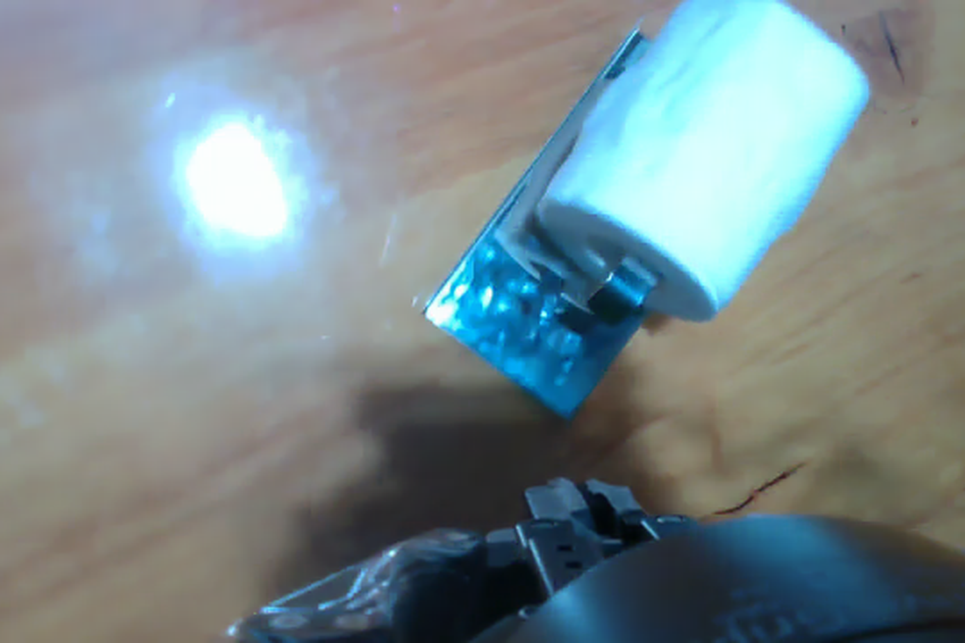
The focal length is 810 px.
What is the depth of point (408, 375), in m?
0.409
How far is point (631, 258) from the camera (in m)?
0.336
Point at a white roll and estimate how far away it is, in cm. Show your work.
Location: (717, 127)
Opposite edges: (616, 78), (792, 224)
Size in pixels = √((792 − 616)² + (224 − 78)²) = 229 px
Actual size ≈ 9.6 cm
Distance = focal length × actual size / size in pixels = 810 × 9.6 / 229 = 34.0 cm
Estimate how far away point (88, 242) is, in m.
0.381
